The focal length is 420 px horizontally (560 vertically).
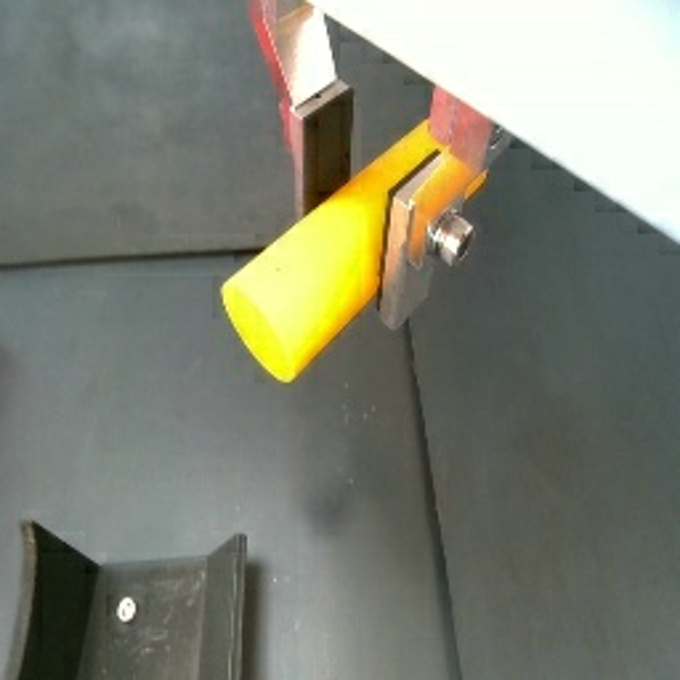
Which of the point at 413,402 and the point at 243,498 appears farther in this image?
the point at 413,402

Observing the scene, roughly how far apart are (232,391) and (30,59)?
0.28 meters

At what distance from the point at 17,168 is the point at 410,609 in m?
0.42

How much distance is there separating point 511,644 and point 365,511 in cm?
10.2

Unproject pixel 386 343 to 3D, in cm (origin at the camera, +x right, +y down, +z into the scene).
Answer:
(4.4, 0.1, 33.8)

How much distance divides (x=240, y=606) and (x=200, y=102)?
0.30 m

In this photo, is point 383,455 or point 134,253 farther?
point 134,253

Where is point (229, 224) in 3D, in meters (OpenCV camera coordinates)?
(-0.093, -0.081, 0.377)

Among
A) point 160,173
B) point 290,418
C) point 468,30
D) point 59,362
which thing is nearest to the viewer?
point 468,30

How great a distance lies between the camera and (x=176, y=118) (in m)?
0.36

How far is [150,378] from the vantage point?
331mm

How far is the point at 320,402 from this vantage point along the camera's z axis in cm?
31.7

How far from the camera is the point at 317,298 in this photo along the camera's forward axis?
0.12 metres

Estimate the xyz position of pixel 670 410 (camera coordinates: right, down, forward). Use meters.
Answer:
(0.157, 0.023, 0.190)

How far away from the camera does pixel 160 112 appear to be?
1.181 feet

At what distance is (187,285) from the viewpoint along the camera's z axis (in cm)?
37.4

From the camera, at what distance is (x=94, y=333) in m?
0.35

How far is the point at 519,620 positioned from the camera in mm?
212

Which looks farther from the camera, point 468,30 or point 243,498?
point 243,498

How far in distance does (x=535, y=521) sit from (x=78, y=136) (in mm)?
419

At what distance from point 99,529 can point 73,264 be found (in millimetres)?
208

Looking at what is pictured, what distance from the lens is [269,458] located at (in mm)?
298

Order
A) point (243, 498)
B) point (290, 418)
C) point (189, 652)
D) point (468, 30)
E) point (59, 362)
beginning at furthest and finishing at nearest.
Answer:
point (59, 362), point (290, 418), point (243, 498), point (189, 652), point (468, 30)
